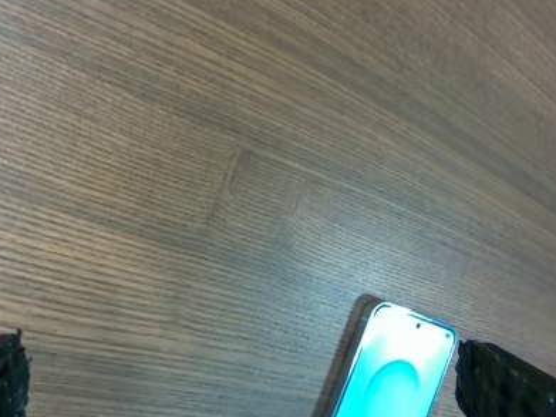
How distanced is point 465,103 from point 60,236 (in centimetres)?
22.8

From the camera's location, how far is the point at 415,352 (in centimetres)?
26.2

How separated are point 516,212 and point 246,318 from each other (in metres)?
0.20

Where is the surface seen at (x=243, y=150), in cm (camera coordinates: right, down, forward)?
(-1.5, -2.6, 20.4)

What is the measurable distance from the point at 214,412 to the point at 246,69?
0.510ft

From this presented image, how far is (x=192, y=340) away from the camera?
202 mm

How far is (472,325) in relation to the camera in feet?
0.98

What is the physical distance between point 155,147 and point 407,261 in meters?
0.15

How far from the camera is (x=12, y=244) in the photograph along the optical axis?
0.16 meters

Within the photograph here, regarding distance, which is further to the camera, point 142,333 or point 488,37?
point 488,37

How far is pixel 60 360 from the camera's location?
0.17 meters

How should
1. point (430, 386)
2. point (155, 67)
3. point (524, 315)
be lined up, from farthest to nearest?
point (524, 315)
point (430, 386)
point (155, 67)

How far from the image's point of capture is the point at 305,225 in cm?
22.5

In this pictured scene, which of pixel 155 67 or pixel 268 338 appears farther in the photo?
pixel 268 338

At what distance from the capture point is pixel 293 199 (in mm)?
220

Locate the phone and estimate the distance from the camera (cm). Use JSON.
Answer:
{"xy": [393, 396], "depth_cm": 25.7}

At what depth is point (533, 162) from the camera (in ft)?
1.02

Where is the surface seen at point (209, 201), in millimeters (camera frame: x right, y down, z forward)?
(-30, -3, 198)
